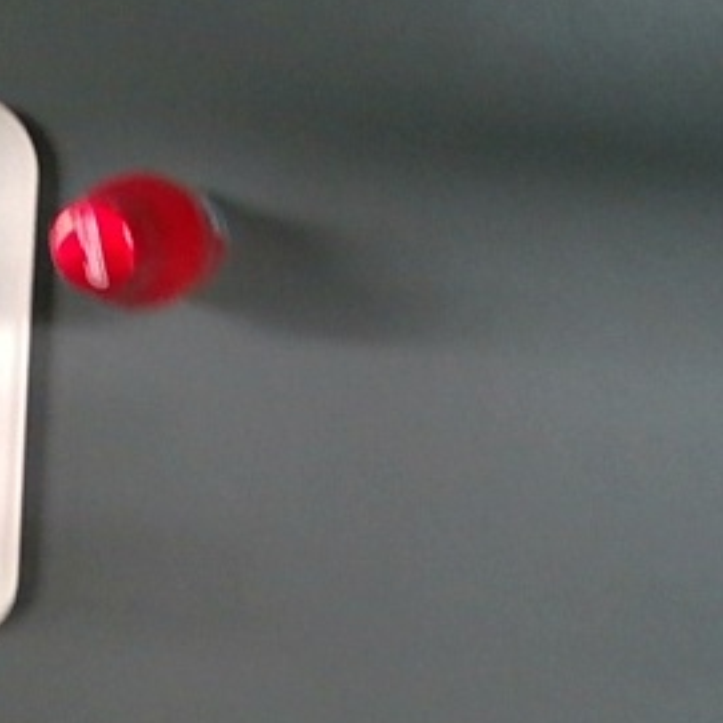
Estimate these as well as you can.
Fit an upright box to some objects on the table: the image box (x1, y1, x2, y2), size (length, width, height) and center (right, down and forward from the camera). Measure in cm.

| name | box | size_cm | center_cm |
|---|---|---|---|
| red bottle | [48, 173, 227, 307] | [4.7, 4.2, 17.5] | [-7.8, -4.8, 39.8] |

